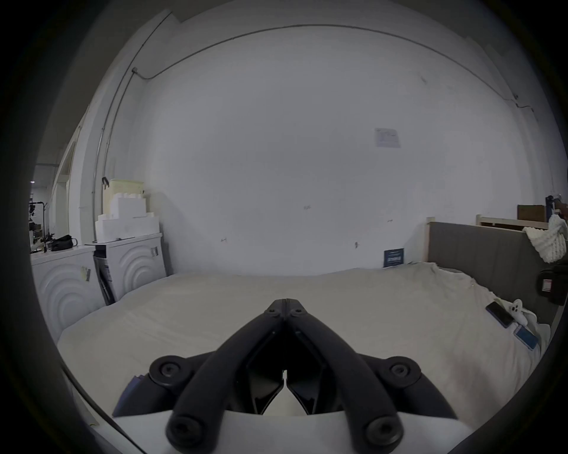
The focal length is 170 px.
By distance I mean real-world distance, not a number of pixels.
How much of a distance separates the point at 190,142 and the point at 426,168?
6.618 ft

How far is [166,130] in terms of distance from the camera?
4.144 ft

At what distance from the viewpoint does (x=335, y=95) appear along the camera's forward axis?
1016 mm

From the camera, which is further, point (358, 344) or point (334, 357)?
point (358, 344)

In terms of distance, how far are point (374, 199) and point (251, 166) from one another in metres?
0.914

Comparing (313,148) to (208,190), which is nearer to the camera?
(313,148)

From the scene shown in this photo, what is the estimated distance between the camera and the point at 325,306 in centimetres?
67.3

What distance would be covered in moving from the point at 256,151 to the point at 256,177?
0.207m

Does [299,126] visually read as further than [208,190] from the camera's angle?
No

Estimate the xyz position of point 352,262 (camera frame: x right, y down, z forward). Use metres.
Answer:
(0.483, 0.250, 1.119)

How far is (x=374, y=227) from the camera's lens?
1.080 m

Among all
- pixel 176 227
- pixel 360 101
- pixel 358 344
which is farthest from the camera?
pixel 176 227

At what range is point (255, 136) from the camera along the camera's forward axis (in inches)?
44.77

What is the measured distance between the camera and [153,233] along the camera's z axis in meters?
1.126

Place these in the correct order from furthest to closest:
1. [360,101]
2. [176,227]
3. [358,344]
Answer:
[176,227] → [360,101] → [358,344]

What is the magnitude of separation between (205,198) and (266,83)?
44.14 inches

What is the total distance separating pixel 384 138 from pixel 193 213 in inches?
64.62

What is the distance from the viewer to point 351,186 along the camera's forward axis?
1.081 metres

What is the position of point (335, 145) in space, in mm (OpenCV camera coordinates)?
(366, -583, 1068)

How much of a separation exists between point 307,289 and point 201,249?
93.3 cm

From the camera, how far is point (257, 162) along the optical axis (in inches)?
45.50

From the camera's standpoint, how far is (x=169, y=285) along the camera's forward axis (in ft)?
2.963

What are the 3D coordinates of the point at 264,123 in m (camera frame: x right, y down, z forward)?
(-0.150, -0.792, 1.118)
